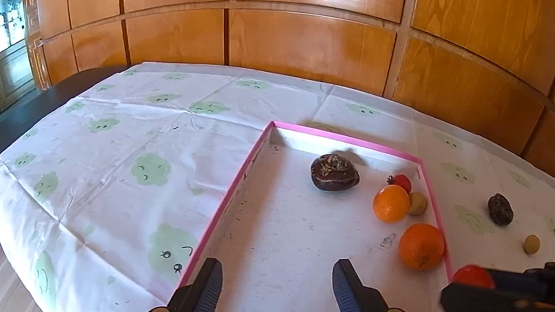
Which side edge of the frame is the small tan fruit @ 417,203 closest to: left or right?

right

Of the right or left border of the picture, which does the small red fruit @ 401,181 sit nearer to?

right

